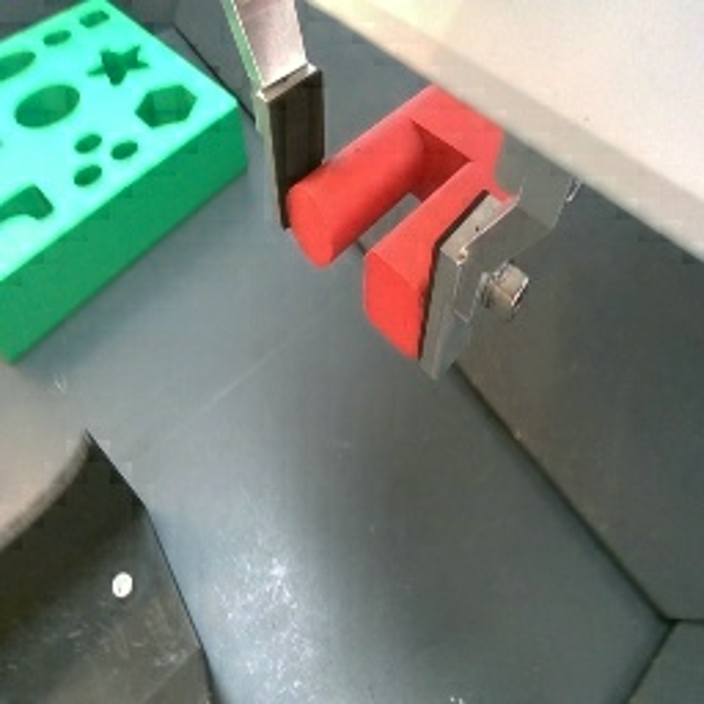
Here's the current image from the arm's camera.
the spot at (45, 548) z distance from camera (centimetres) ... 21
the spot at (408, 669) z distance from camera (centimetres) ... 22
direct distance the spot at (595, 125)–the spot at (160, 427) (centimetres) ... 28
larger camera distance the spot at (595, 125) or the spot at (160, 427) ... spot at (160, 427)
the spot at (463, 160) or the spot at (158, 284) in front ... spot at (463, 160)
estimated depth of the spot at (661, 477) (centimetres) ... 23
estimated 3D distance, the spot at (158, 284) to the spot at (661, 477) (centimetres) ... 35
